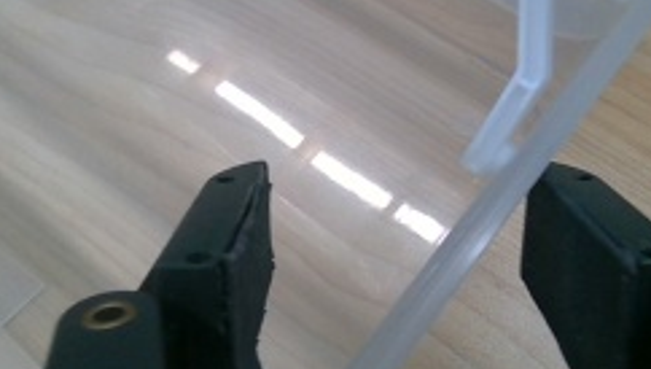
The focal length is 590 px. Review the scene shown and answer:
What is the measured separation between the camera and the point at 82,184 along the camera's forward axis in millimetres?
199

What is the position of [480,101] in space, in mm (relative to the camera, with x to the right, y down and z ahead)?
(57, -31, 213)

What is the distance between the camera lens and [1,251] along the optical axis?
0.188 meters

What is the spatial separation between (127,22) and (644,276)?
8.43 inches

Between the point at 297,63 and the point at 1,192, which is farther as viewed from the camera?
the point at 297,63

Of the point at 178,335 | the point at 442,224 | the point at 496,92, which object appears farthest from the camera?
the point at 496,92

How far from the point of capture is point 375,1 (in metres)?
0.237

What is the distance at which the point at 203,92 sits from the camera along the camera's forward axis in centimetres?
21.6

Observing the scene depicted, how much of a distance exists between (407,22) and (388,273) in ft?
0.344

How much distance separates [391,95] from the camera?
8.44 inches

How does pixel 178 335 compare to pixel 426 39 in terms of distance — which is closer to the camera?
pixel 178 335

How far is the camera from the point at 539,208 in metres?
0.094

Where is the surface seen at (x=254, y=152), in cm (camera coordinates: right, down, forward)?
(-2.4, -1.1, 20.4)

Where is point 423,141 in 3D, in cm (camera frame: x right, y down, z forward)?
(3.5, -1.5, 20.5)

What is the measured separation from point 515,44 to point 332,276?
119mm

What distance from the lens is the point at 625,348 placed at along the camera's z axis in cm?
7.2

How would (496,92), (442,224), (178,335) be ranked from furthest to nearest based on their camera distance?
(496,92) > (442,224) > (178,335)

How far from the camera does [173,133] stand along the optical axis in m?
0.207

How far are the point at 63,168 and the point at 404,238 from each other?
0.117m

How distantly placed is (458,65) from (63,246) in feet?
0.498

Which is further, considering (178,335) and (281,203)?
(281,203)

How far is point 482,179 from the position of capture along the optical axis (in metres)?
0.198

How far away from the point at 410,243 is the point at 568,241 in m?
0.103
